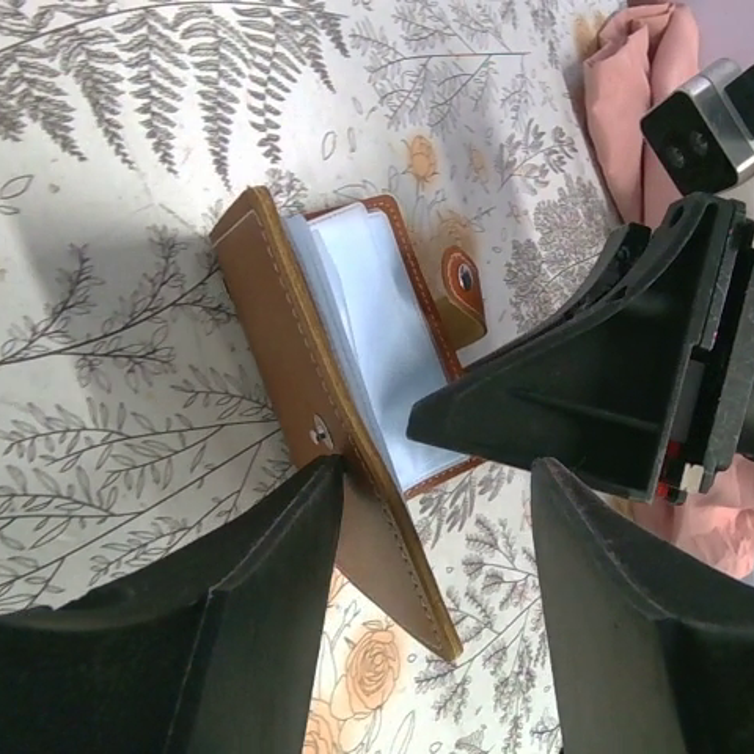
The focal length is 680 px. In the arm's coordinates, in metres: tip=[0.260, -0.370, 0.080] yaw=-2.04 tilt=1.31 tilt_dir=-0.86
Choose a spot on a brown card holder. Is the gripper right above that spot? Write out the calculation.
Brown card holder: pixel (382, 556)
Where the gripper would land: (232, 484)
Error right in the image ≈ 0.003 m
Error up in the image ≈ -0.019 m
Image right, in the arm's axes = (cos(yaw), sin(yaw)) = (cos(-2.04), sin(-2.04)) = (-0.452, -0.892)
Image up, in the arm's axes = (-sin(yaw), cos(yaw)) = (0.892, -0.452)
Move = error right × image right + error up × image up = 0.003 × (-0.452, -0.892) + (-0.019) × (0.892, -0.452) = (-0.018, 0.006) m
New position = tip + move = (0.260, -0.370) + (-0.018, 0.006) = (0.242, -0.364) m
Distance to move = √((-0.018)² + 0.006²) = 0.019 m
Lined up (within 0.02 m)? 0.019 < 0.02, so yes
